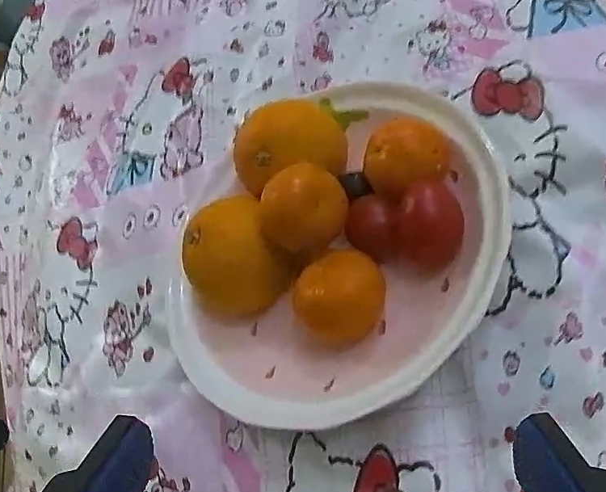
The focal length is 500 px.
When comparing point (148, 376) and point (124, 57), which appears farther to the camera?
point (124, 57)

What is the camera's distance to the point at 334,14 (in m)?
0.325

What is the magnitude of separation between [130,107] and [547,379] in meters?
0.392

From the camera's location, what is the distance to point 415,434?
0.662ft

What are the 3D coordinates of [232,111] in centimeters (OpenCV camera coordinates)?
(-5.1, -9.6, 34.5)

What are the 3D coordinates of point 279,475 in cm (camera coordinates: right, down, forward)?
(-1.3, 11.5, 23.3)

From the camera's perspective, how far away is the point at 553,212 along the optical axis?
0.206 m

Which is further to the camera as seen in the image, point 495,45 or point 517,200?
point 495,45

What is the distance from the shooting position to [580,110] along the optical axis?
0.207 metres

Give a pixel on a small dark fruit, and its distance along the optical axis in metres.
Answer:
(355, 185), 0.255 metres

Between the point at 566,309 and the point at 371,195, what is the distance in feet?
0.357

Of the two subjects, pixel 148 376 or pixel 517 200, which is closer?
pixel 517 200

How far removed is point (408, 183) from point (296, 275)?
0.079 m

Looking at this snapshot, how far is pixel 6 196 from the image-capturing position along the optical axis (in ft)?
1.546

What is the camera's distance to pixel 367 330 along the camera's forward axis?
23.1cm

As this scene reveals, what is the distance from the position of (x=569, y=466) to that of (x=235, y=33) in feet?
1.219

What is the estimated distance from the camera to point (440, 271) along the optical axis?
0.758 feet

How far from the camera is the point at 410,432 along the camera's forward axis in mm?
203
